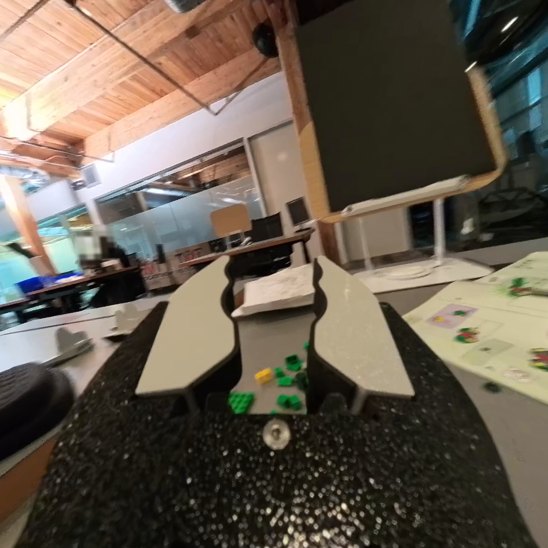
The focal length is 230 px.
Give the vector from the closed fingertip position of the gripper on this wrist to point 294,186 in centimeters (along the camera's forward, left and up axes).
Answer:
(370.8, -35.1, 146.2)

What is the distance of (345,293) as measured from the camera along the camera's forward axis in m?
0.098

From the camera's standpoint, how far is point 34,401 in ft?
0.750

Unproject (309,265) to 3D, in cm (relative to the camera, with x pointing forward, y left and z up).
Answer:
(57.2, -8.8, 2.1)

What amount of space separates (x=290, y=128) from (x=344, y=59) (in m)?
3.642

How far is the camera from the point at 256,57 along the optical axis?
3384 mm

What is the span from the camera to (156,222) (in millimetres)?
4814

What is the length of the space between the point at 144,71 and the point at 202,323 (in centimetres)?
473.6

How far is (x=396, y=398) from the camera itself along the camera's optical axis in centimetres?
6.1

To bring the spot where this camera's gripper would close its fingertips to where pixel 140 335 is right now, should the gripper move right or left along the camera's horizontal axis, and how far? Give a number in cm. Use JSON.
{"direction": "left", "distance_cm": 4.5}

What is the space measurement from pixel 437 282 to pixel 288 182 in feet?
12.455

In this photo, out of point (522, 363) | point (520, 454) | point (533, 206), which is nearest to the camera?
point (520, 454)

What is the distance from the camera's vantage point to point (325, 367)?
0.069m

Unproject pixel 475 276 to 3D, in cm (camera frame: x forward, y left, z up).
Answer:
(39.4, -34.5, -0.4)

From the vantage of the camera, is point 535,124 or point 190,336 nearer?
point 190,336

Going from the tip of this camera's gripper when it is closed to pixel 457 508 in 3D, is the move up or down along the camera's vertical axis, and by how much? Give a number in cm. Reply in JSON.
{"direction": "down", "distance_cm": 5.0}

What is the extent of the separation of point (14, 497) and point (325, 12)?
4.805m

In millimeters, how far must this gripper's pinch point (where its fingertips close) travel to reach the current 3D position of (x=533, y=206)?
3376

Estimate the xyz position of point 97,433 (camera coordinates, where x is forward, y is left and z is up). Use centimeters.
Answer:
(5.3, 4.0, -3.7)

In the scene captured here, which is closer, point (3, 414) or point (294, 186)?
point (3, 414)

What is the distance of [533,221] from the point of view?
7.653ft

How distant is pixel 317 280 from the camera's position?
12.2cm

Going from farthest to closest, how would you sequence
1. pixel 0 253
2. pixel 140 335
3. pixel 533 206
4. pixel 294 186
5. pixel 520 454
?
pixel 0 253 → pixel 294 186 → pixel 533 206 → pixel 520 454 → pixel 140 335

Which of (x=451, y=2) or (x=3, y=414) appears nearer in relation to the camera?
(x=3, y=414)

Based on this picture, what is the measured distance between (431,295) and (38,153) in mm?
6410

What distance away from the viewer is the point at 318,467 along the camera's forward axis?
4.5 cm

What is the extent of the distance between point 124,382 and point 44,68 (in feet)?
15.684
